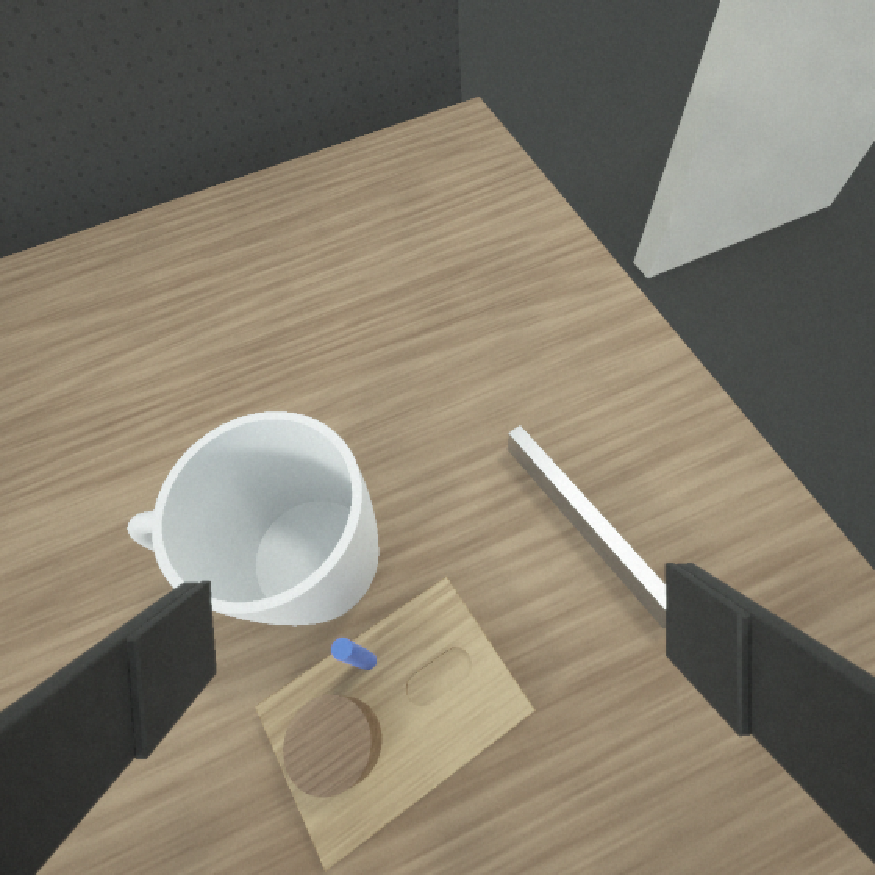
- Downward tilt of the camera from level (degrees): 62
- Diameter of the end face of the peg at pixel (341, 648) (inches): 0.3
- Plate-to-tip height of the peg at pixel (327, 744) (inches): 1.1
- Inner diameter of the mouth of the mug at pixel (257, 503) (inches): 3.2
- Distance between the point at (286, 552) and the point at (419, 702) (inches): 4.3
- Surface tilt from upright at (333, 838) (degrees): 90
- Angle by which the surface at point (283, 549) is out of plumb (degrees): 90
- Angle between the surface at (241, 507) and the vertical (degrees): 7
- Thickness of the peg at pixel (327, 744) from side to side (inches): 1.5
